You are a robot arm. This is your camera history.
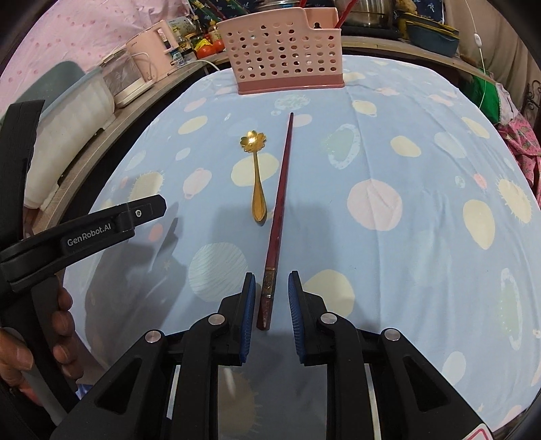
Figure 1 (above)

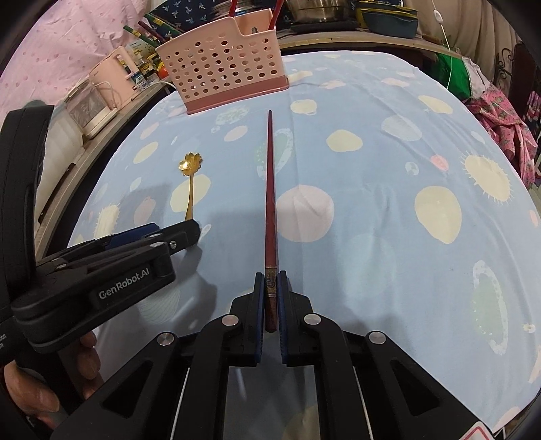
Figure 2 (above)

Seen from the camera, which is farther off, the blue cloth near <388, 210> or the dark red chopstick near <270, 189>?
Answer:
That's the dark red chopstick.
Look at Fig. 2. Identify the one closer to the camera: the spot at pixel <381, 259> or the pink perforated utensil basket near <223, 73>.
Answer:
Should be the spot at pixel <381, 259>.
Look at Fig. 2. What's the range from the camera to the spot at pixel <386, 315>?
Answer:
9.8 cm, roughly.
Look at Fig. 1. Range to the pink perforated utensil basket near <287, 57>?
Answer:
24.1 cm.
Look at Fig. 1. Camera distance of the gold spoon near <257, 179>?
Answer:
I'd estimate 18.6 cm.
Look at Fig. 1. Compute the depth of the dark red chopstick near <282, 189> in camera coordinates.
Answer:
Roughly 17.1 cm from the viewpoint.
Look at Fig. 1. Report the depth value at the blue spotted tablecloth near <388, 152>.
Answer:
About 17.1 cm from the camera.
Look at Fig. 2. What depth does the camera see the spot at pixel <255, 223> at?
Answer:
That's 15.4 cm.
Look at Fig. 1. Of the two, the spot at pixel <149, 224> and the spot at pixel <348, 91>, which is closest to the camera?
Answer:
It's the spot at pixel <149, 224>.
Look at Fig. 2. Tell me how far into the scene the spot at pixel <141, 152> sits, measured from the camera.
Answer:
29.1 cm.
